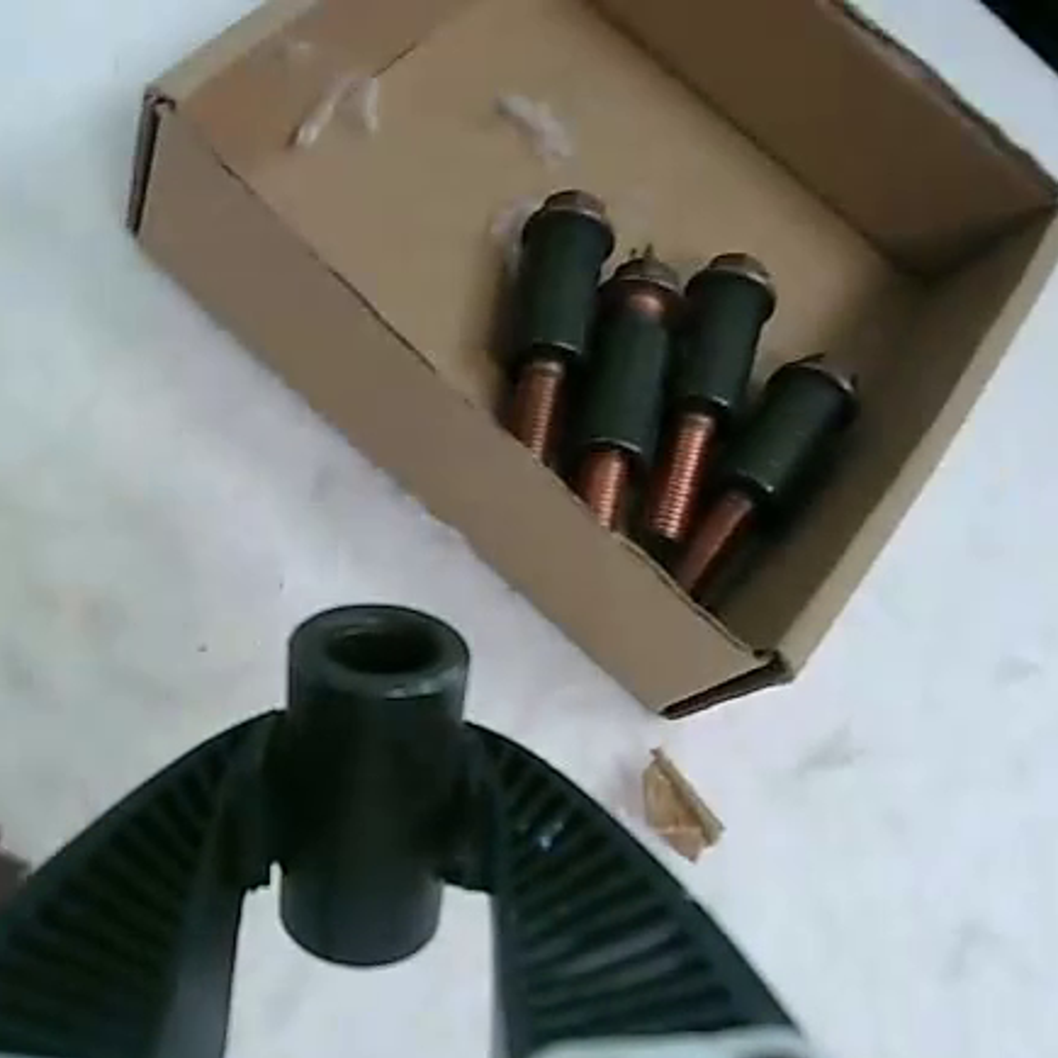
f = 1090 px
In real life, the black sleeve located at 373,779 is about 1.7 inches long.
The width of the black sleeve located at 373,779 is 0.8 inches.
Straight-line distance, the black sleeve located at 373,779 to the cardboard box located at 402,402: 4.8 inches.
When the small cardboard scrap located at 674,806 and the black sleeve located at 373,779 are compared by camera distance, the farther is the small cardboard scrap.
